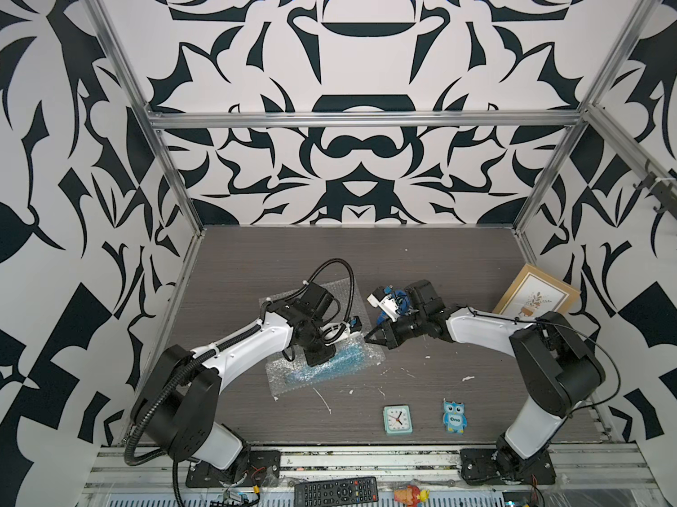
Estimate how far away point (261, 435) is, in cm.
80.8
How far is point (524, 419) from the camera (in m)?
0.595
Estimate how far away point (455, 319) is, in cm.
66.5
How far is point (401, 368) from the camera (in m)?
0.904
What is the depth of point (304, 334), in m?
0.657
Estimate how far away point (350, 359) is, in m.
0.863
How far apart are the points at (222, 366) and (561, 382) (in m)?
0.474
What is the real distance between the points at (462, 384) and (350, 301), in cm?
38.1
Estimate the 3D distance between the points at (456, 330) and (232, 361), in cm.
42.0
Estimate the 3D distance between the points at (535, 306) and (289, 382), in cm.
67.8
